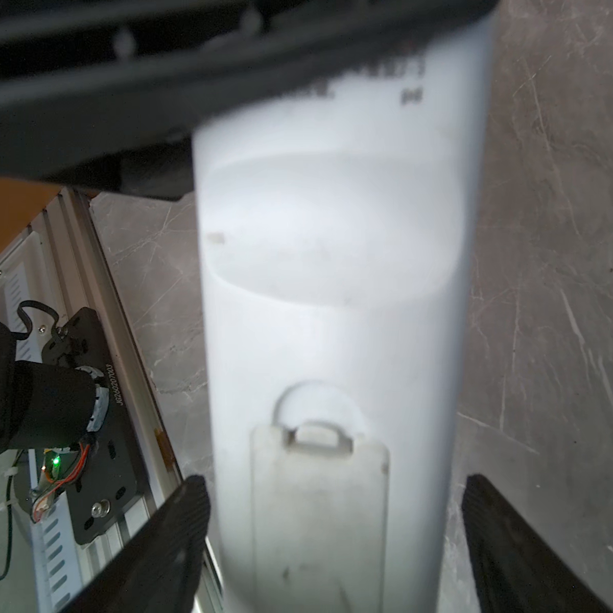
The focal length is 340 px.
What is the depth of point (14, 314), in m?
0.420
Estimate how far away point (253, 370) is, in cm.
6.1
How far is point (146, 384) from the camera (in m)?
0.308
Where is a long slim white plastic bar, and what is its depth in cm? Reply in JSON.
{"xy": [337, 173], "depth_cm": 5.3}
